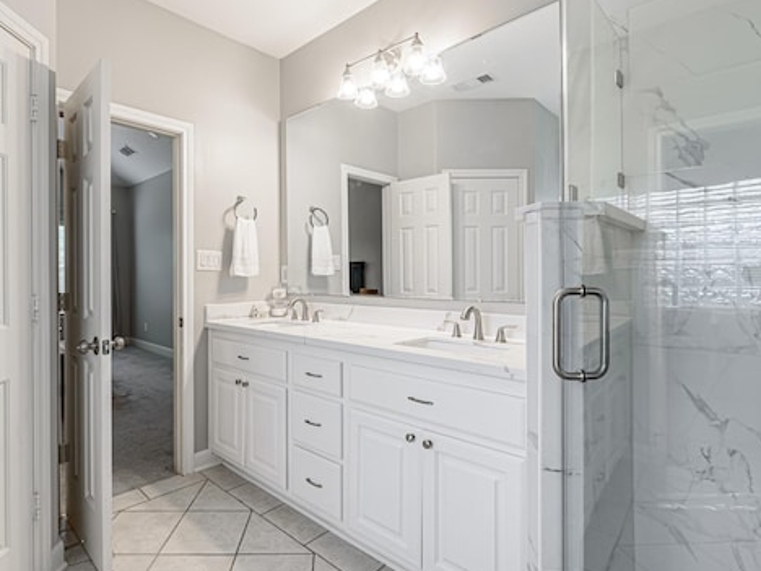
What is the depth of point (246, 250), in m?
2.732
